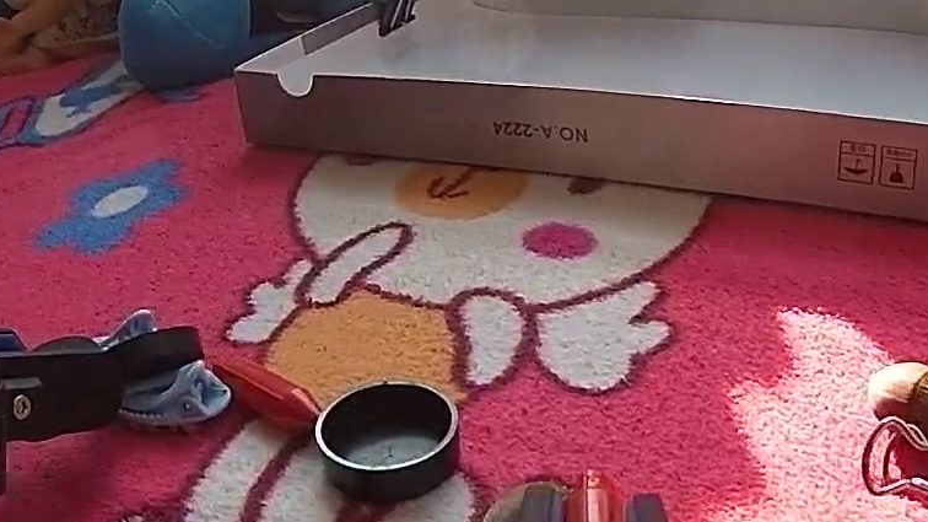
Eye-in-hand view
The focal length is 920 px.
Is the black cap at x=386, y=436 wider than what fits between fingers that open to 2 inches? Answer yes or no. No.
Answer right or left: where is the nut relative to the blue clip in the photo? Right.
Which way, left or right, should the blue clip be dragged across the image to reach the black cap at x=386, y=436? Right.
